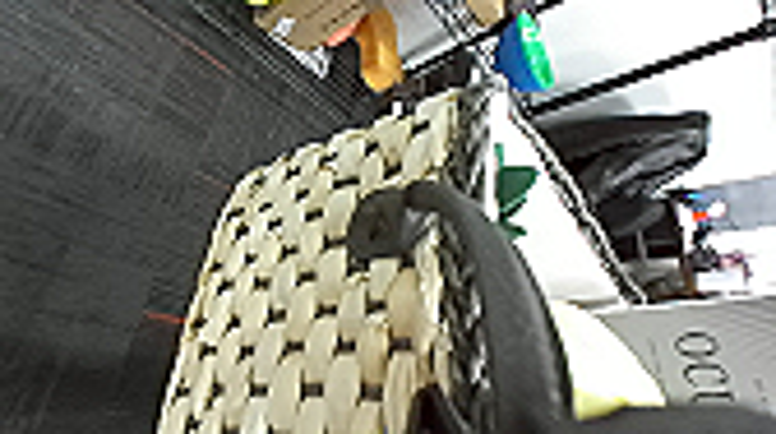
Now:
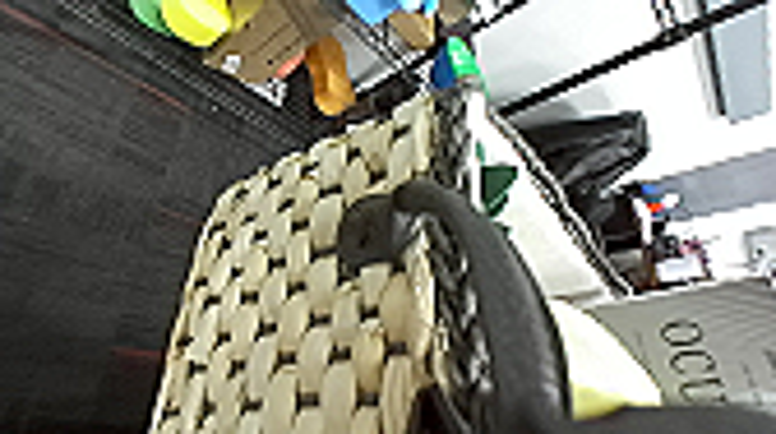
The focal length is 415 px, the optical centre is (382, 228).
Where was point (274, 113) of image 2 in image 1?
[320, 83]
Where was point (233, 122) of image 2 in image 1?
[274, 90]
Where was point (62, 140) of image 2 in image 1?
[104, 93]
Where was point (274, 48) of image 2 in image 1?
[332, 12]
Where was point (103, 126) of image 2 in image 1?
[146, 83]
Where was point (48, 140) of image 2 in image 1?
[91, 92]
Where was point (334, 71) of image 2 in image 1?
[385, 44]
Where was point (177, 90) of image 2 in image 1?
[223, 51]
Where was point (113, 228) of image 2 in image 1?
[150, 189]
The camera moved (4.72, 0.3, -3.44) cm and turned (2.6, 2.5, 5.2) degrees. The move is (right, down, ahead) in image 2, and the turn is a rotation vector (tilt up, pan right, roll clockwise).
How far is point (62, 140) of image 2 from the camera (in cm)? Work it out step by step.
Match in image 1: (104, 93)
Lens distortion: small
Without the rotation = (104, 93) rotated by (-2.6, -2.5, -5.2) degrees = (70, 137)
Disparity in x = 70 - 62 = 8 px, too small to triangulate
Depth by eye ≈ 81.8 cm
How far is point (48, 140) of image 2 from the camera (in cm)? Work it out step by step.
Match in image 1: (91, 92)
Lens distortion: small
Without the rotation = (91, 92) rotated by (-2.6, -2.5, -5.2) degrees = (56, 137)
Disparity in x = 56 - 48 = 8 px, too small to triangulate
Depth by eye ≈ 79.9 cm
